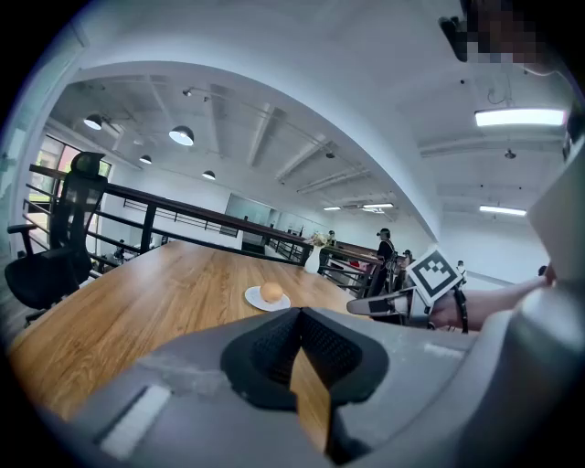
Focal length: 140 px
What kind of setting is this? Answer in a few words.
A large indoor workspace
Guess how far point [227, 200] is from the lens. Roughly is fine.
about 5.5 m
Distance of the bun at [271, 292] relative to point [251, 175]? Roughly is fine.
about 6.2 m
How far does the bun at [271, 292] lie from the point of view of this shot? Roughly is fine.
about 0.4 m
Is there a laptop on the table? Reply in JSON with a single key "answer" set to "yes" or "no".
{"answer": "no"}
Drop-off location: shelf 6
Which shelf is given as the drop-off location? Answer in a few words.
Shelf 6
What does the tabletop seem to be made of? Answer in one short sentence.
The tabletop seems to be made of wood.
